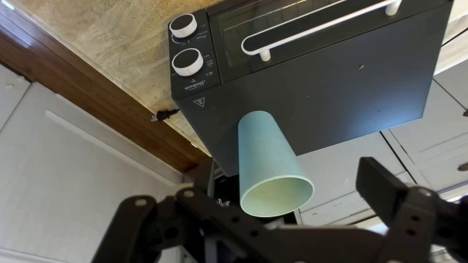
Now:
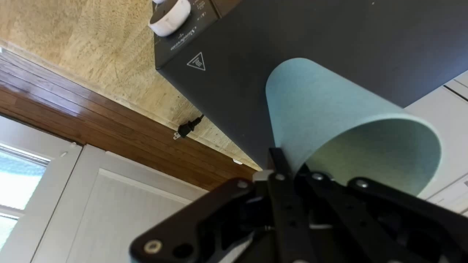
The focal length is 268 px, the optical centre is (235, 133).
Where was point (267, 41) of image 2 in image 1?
[245, 101]
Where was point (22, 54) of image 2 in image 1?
[42, 26]
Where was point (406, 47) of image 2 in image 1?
[322, 121]
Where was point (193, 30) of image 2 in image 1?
[202, 82]
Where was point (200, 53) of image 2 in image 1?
[203, 98]
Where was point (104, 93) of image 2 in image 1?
[103, 72]
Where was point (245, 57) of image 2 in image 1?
[229, 106]
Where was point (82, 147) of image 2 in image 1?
[30, 83]
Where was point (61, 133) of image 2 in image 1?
[9, 63]
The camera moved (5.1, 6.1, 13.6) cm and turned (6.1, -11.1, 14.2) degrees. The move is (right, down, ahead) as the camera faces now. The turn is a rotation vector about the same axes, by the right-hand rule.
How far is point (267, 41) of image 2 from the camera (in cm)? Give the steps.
Match in image 1: (245, 101)
Lens distortion: small
Corrected for the turn = (245, 101) rotated by (-6.1, 11.1, -14.2) degrees = (292, 121)
Parallax in y = 121 - 41 = 80 px
Pixels from centre = 121 - 133 = -12 px
Depth = (focal length · move down - pixels from centre · move ahead) / parallax = (268 · 6.1 - (-12) · 13.6) / 80 = (1634.8 - (-163.2)) / 80 = 1798 / 80 = 22.5 cm
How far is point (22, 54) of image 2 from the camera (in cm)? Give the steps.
Match in image 1: (42, 26)
Lens distortion: small
Corrected for the turn = (42, 26) rotated by (-6.1, 11.1, -14.2) degrees = (102, 105)
Parallax in x = 102 - 22 = 80 px
Pixels from centre = 102 - 235 = -133 px
Depth = (focal length · move right - pixels from centre · move ahead) / parallax = (268 · 5.1 - (-133) · 13.6) / 80 = (1366.8 - (-1808.8)) / 80 = 3175.6 / 80 = 39.7 cm
